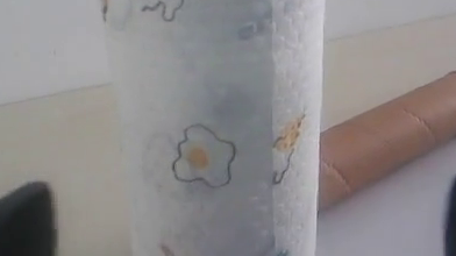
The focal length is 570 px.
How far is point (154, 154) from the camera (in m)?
0.198
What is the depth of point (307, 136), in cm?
21.1
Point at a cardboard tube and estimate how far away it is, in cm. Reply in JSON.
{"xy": [373, 143], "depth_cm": 43.9}
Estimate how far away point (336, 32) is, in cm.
71.2
